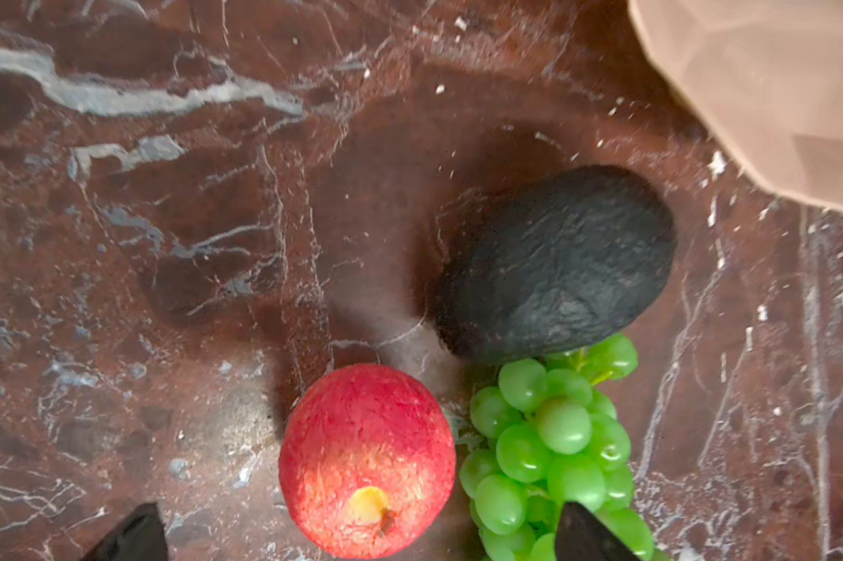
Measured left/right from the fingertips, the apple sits 3 millimetres right.
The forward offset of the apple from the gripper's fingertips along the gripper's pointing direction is 35 millimetres.
